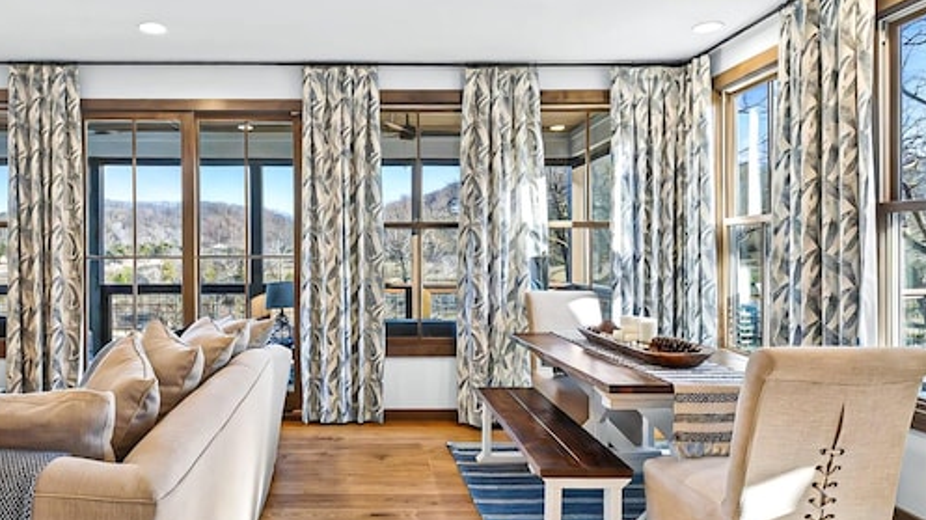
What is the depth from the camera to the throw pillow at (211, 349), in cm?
306.1
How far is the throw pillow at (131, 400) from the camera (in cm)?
209.0
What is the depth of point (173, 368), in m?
2.541
